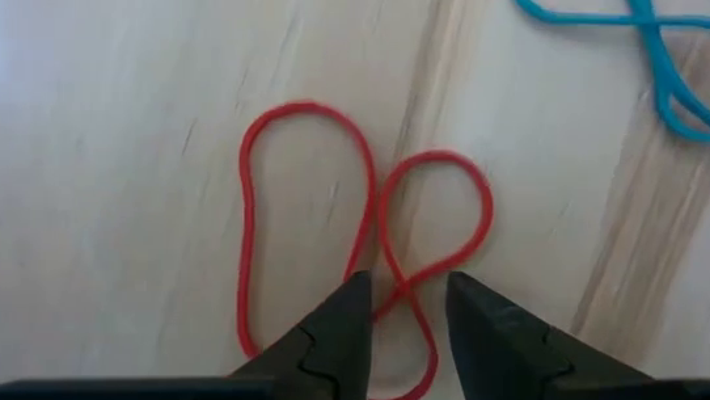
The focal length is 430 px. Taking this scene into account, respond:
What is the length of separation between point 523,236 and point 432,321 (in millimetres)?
32

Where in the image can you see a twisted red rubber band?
(249, 226)

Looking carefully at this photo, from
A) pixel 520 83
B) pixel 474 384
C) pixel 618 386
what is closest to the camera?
pixel 618 386

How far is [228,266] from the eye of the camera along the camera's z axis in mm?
111

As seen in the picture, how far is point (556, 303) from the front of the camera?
0.351 ft

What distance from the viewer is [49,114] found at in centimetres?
11.3

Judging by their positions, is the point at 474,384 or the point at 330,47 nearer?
the point at 474,384

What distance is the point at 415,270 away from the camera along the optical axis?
0.356 feet

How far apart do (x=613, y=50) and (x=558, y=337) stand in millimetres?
79

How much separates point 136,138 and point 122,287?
0.039 meters

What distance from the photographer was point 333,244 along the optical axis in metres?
0.110

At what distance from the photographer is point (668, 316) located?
0.106 meters

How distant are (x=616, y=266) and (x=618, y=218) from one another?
0.041 feet

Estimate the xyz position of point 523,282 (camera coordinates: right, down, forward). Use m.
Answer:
(0.044, 0.021, 0.107)

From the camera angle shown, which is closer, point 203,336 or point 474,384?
point 474,384

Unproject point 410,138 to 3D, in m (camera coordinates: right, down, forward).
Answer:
(0.014, -0.016, 0.108)

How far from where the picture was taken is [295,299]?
110 mm

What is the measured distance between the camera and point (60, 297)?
4.44 inches
